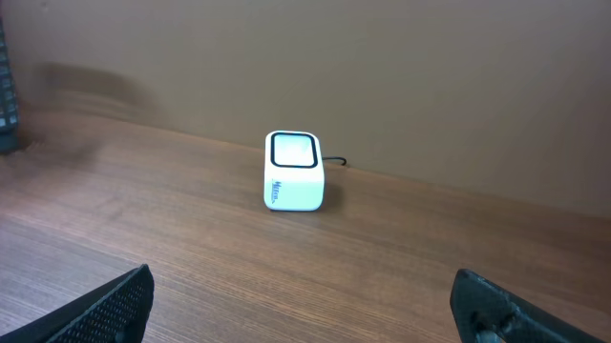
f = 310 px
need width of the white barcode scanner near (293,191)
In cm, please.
It's about 8.7 centimeters across.
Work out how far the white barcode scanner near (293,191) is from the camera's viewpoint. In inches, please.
Its depth is about 18.0 inches.
